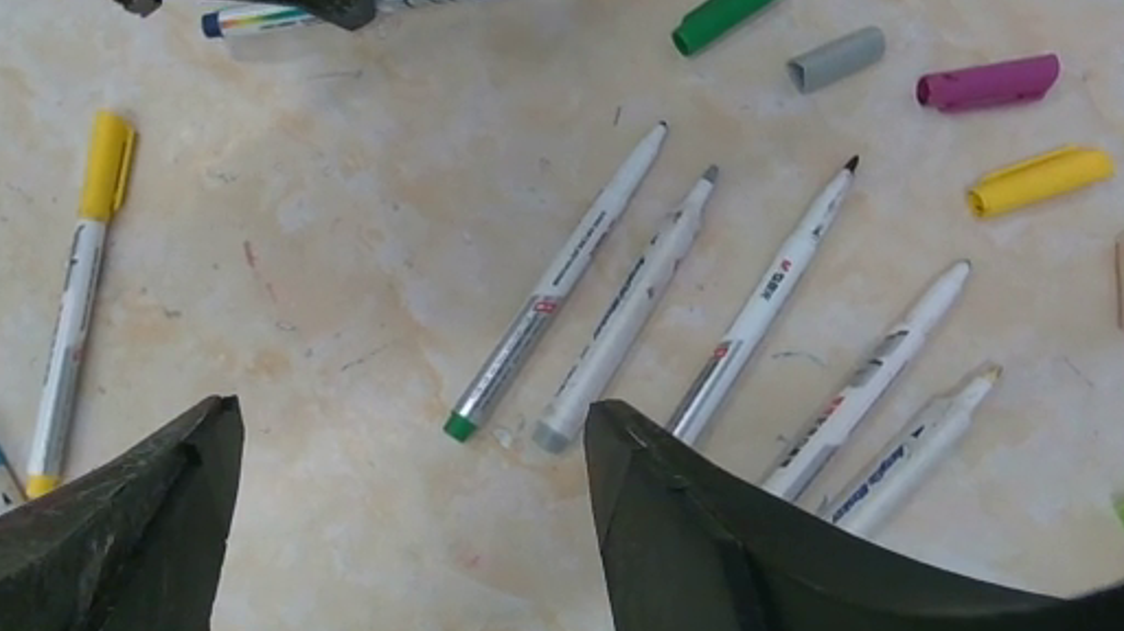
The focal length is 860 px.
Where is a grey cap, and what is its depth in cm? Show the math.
Pixel: (829, 62)
Opposite edges: (795, 79), (884, 38)
Size in the image = sqrt((884 - 795)^2 + (79 - 38)^2) = 98 px
True size ≈ 3.4 cm
Distance from the camera = focal length * true size / size in the image = 860 * 3.4 / 98 = 29.8 cm
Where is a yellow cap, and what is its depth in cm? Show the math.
Pixel: (115, 136)
Opposite edges: (97, 221), (117, 117)
Size in the image = sqrt((117 - 97)^2 + (221 - 117)^2) = 106 px
True size ≈ 3.9 cm
Distance from the camera = focal length * true size / size in the image = 860 * 3.9 / 106 = 31.6 cm
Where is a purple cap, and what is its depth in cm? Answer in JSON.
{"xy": [1011, 82], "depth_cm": 28.1}
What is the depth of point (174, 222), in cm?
31.8
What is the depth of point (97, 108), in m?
0.33
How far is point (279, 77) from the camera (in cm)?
32.3
